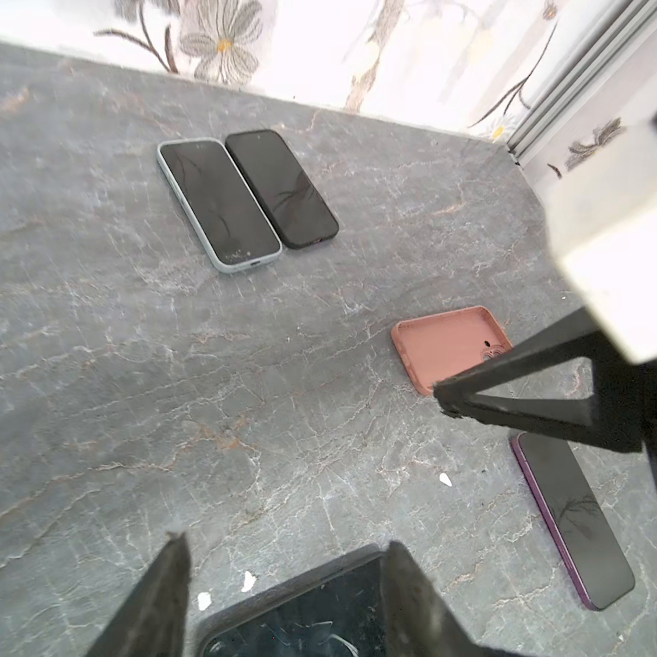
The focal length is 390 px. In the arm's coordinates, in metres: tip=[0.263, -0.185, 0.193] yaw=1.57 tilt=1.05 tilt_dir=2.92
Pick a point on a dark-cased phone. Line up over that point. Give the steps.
Dark-cased phone: pixel (287, 195)
Where the gripper would land: (173, 578)
Error right in the picture: about 0.072 m
Error up in the picture: about 0.338 m
Picture right, in the arm's axes = (cos(yaw), sin(yaw)) = (cos(1.57), sin(1.57)) = (0.001, 1.000)
Picture up, in the arm's axes = (-sin(yaw), cos(yaw)) = (-1.000, 0.001)
Move = error right * picture right + error up * picture up = 0.072 * (0.001, 1.000) + 0.338 * (-1.000, 0.001) = (-0.338, 0.072) m
Goal = tip + move = (0.263, -0.185) + (-0.338, 0.072) = (-0.075, -0.113) m
Length of the move = sqrt((-0.338)^2 + 0.072^2) = 0.346 m
Lined up to begin with (within 0.02 m)? 0.346 >= 0.02, so no
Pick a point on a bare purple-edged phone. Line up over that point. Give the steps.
Bare purple-edged phone: pixel (602, 576)
Where the gripper would land: (173, 578)
Error right in the picture: about 0.374 m
Error up in the picture: about 0.001 m
Picture right, in the arm's axes = (cos(yaw), sin(yaw)) = (cos(1.57), sin(1.57)) = (0.001, 1.000)
Picture up, in the arm's axes = (-sin(yaw), cos(yaw)) = (-1.000, 0.001)
Move = error right * picture right + error up * picture up = 0.374 * (0.001, 1.000) + 0.001 * (-1.000, 0.001) = (-0.001, 0.374) m
Goal = tip + move = (0.263, -0.185) + (-0.001, 0.374) = (0.262, 0.189) m
Length of the move = sqrt((-0.001)^2 + 0.374^2) = 0.374 m
Lined up to begin with (within 0.02 m)? 0.374 >= 0.02, so no
